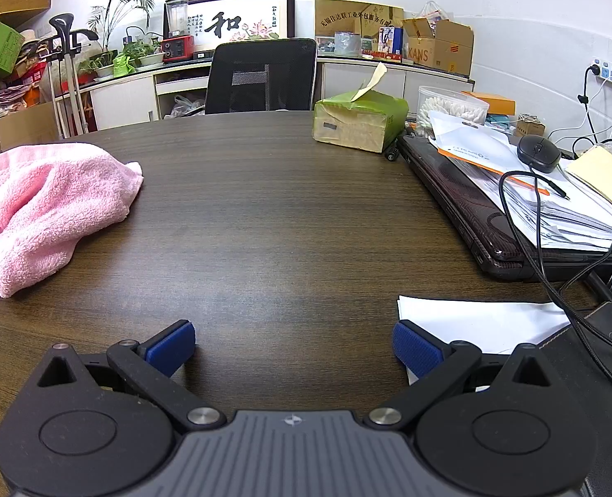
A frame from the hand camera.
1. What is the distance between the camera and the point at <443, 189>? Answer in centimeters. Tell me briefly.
The point at <443, 189> lies at roughly 23.8 cm from the camera.
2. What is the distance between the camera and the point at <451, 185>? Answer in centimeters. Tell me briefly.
The point at <451, 185> lies at roughly 23.8 cm from the camera.
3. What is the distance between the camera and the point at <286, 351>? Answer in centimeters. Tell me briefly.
The point at <286, 351> lies at roughly 14.5 cm from the camera.
